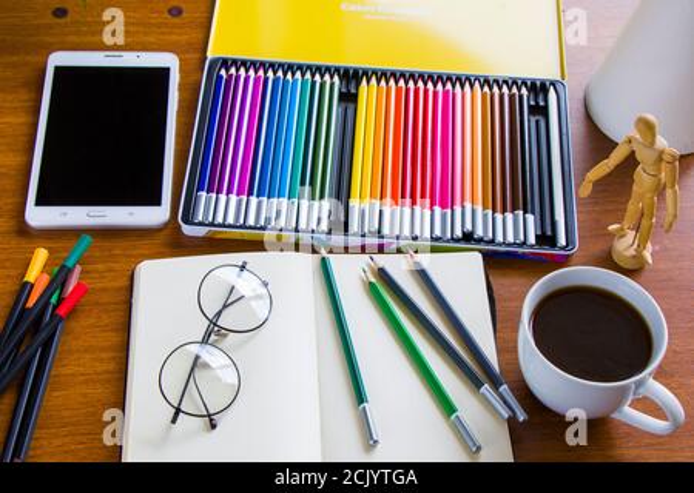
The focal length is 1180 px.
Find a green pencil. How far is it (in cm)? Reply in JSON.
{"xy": [349, 352], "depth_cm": 95.5}
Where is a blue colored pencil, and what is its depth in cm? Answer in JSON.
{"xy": [259, 151], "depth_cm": 104.6}
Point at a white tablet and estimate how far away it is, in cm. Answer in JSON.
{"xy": [105, 140], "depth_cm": 104.9}
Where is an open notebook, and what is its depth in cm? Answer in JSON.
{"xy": [307, 367], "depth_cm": 94.8}
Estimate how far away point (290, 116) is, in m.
1.062
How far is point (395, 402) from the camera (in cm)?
94.1
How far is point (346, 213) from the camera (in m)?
1.021
